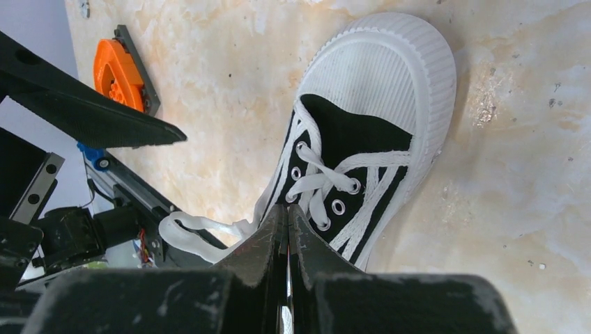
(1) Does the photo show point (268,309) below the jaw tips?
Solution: yes
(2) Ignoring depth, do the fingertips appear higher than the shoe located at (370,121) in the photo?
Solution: no
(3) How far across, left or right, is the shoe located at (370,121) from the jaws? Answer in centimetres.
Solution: right 4.2 cm
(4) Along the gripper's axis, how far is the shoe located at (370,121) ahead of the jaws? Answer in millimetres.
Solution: about 36 mm
